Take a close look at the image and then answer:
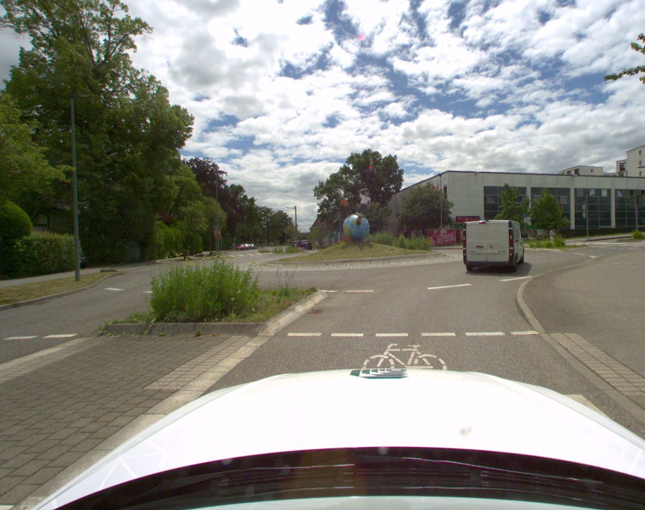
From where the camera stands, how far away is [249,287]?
7.55m

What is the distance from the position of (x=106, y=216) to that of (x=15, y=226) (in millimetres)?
10013

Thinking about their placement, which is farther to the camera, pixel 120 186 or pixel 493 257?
pixel 120 186

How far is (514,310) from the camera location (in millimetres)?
6217

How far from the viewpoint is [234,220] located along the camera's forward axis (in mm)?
83126

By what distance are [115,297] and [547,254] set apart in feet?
71.0

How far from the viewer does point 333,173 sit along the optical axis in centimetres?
6140

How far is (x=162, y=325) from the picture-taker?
21.1ft

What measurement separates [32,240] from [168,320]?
712 inches

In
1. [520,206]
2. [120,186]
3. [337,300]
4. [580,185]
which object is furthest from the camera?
[580,185]

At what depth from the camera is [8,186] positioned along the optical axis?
38.0ft

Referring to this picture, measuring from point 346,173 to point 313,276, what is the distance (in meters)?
52.5

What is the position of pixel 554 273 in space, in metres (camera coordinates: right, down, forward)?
(7.35, 0.60, 9.90)

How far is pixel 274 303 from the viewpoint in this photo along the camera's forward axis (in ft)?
25.4

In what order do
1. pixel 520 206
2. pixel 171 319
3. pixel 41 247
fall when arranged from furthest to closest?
pixel 520 206 → pixel 41 247 → pixel 171 319

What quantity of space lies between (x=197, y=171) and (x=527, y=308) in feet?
275

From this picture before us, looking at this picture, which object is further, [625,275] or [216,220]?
[216,220]

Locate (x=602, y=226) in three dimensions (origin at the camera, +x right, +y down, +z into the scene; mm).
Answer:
(44495, -4348, 48394)

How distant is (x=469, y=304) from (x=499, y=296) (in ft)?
3.91

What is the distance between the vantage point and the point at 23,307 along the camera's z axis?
34.8 feet

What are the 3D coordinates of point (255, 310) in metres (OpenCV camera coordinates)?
(-1.23, 1.06, 7.09)

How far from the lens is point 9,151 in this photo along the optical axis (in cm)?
1078

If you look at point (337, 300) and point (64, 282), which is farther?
point (64, 282)
